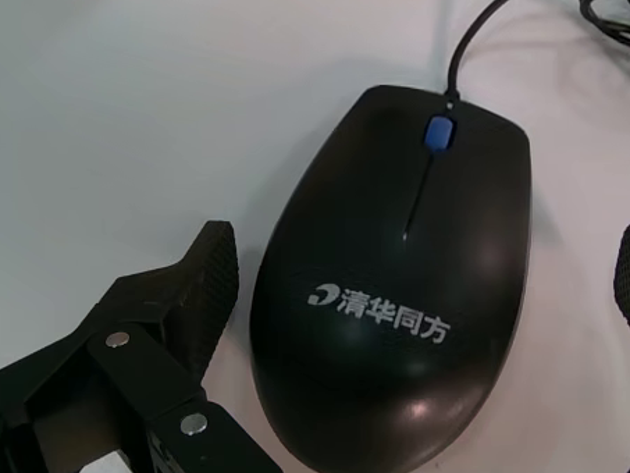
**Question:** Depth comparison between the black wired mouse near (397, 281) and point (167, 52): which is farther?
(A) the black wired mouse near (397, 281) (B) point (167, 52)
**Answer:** (B) point (167, 52)

